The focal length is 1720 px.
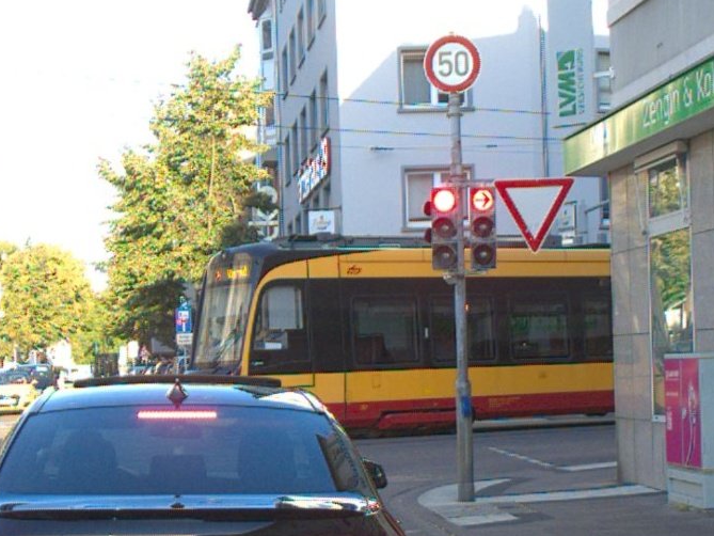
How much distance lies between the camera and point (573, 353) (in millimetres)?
33258

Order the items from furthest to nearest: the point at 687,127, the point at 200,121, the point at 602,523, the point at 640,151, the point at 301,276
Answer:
the point at 200,121, the point at 301,276, the point at 640,151, the point at 687,127, the point at 602,523

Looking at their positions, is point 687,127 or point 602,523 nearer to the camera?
point 602,523

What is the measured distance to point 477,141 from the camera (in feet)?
156

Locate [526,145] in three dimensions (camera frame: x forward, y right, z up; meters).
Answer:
(47.83, 4.59, 3.15)

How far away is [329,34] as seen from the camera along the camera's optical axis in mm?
49650

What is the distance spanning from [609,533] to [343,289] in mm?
17117

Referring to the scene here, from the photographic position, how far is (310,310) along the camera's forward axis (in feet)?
100

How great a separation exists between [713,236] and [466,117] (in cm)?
3167

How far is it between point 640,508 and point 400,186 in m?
31.8

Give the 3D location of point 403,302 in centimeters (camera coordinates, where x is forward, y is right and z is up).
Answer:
(3442, 93, -66)

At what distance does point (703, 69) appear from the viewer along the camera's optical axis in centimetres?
1500

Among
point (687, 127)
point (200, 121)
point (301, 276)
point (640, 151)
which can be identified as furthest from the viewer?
point (200, 121)

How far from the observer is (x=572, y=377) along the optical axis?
3334 cm

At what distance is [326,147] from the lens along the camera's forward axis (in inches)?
1964

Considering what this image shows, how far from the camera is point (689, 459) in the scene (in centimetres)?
1592

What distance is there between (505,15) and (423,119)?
3503mm

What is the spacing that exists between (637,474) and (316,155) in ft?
119

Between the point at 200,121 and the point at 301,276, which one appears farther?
the point at 200,121

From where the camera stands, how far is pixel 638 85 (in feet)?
60.6

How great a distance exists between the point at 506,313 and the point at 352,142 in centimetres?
1530

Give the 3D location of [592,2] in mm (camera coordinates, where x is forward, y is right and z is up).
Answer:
(19701, 2617, 2809)

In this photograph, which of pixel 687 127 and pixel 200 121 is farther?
pixel 200 121
